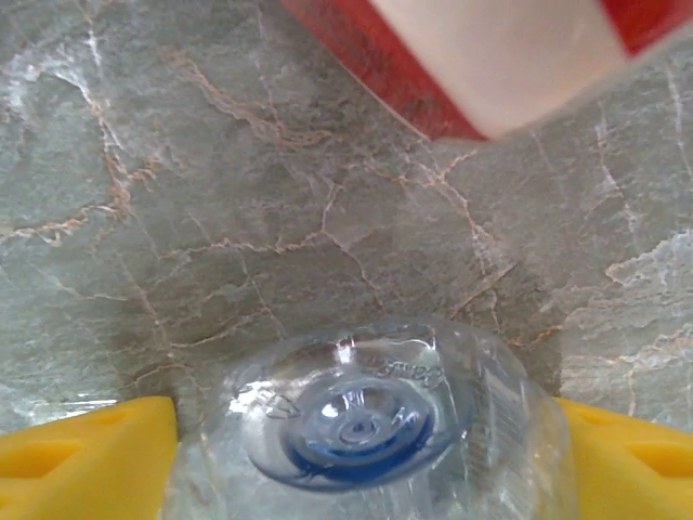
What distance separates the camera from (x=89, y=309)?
8.7 centimetres

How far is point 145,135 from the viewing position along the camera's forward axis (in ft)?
0.259

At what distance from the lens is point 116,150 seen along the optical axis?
7.9 centimetres

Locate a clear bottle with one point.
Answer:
[368, 434]

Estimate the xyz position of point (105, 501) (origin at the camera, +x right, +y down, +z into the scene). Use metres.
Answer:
(-0.040, 0.040, 0.068)

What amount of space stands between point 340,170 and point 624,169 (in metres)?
0.056

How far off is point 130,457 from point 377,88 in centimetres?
8.0

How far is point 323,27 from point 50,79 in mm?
50

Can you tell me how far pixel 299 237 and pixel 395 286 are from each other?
22 millimetres

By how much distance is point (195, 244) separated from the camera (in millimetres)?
84

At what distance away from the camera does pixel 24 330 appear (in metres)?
0.088

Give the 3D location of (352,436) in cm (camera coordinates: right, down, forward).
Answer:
(0.0, 3.2, 7.5)

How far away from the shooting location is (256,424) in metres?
0.079

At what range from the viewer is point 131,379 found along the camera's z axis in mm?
91

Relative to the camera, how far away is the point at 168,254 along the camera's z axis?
0.278 ft
